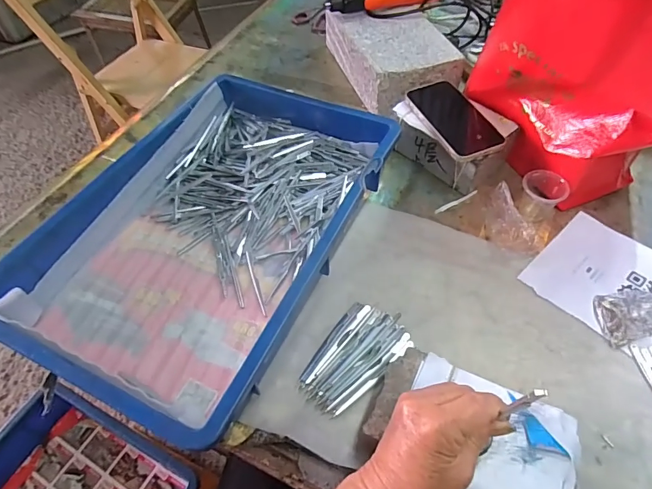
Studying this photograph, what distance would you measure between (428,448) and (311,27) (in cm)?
77.2

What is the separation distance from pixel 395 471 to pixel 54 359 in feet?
0.942

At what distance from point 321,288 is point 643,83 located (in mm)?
370

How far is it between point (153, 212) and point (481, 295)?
1.356 ft

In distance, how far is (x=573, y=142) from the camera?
47.0 cm

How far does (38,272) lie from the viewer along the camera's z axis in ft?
1.386

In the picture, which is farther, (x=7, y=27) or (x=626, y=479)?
(x=7, y=27)

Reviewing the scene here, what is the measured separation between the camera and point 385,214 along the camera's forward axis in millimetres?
521

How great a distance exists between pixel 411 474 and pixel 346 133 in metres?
0.420

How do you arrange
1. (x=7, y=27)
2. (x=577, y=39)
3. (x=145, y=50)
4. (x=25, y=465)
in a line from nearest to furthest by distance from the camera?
(x=577, y=39), (x=25, y=465), (x=145, y=50), (x=7, y=27)

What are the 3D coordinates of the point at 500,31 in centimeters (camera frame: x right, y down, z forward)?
(20.4, -24.9, 47.5)

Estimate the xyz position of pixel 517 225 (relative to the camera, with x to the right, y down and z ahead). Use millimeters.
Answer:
(232, -23, 491)

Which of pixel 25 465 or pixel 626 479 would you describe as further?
pixel 25 465

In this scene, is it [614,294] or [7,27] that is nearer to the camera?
[614,294]

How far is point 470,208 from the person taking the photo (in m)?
0.532

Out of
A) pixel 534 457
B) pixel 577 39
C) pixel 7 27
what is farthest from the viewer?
pixel 7 27

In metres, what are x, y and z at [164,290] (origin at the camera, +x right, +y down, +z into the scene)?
(-0.179, 0.051, 0.463)

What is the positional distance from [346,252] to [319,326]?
0.096 m

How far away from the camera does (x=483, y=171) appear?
557 mm

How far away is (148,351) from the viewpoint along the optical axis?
42.1 cm

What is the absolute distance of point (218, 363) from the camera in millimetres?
410

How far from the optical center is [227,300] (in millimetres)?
452

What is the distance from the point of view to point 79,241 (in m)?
0.464
